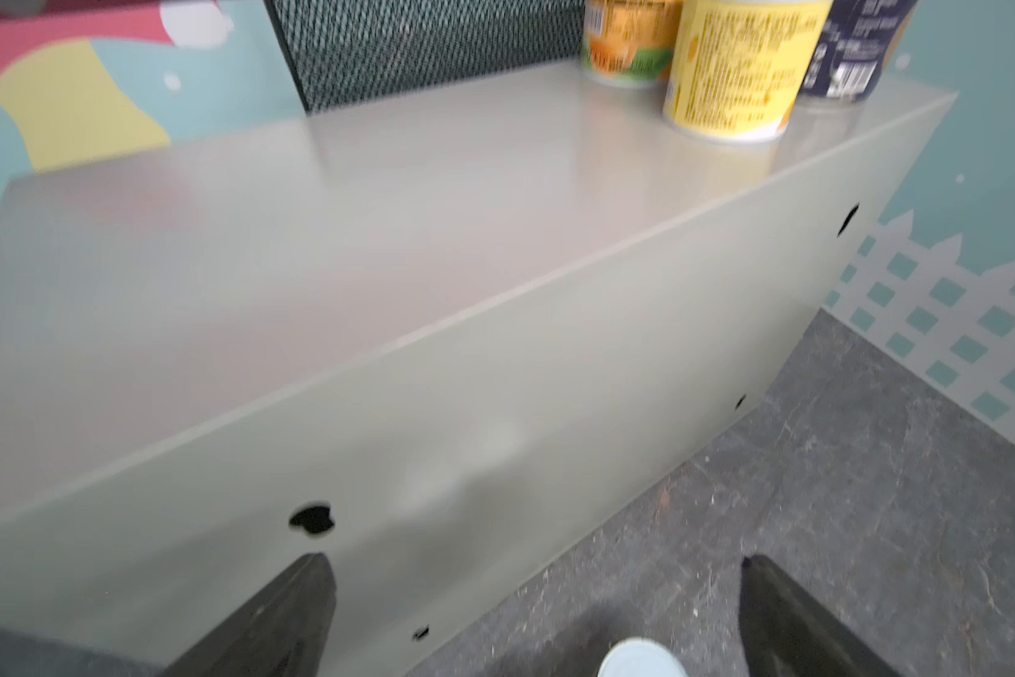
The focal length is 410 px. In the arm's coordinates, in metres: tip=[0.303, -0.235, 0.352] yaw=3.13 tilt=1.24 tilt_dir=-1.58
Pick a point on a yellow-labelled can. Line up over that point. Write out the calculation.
Yellow-labelled can: at (745, 44)
Where the gripper would land: (527, 582)
Offset right in the picture ≈ 0.111 m
Offset up in the picture ≈ 0.216 m
Picture right, in the arm's axes = (cos(yaw), sin(yaw)) = (cos(3.13), sin(3.13)) = (-1.000, 0.012)
Picture up, in the arm's axes = (-sin(yaw), cos(yaw)) = (-0.012, -1.000)
Move = offset right * picture right + offset up * picture up = 0.111 * (-1.000, 0.012) + 0.216 * (-0.012, -1.000) = (-0.114, -0.215) m
New position = tip + move = (0.303, -0.235) + (-0.114, -0.215) = (0.189, -0.450) m
Length of the move = sqrt((-0.114)^2 + (-0.215)^2) = 0.243 m
Lined up before moving (within 0.02 m)? 0.243 >= 0.02, so no
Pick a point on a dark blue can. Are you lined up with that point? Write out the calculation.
Dark blue can: at (868, 18)
Where the gripper would land: (527, 582)
Offset right in the picture ≈ 0.197 m
Offset up in the picture ≈ 0.258 m
Picture right, in the arm's axes = (cos(yaw), sin(yaw)) = (cos(3.13), sin(3.13)) = (-1.000, 0.012)
Picture up, in the arm's axes = (-sin(yaw), cos(yaw)) = (-0.012, -1.000)
Move = offset right * picture right + offset up * picture up = 0.197 * (-1.000, 0.012) + 0.258 * (-0.012, -1.000) = (-0.200, -0.256) m
New position = tip + move = (0.303, -0.235) + (-0.200, -0.256) = (0.103, -0.491) m
Length of the move = sqrt((-0.200)^2 + (-0.256)^2) = 0.325 m
Lined up (within 0.02 m)? 0.325 >= 0.02, so no
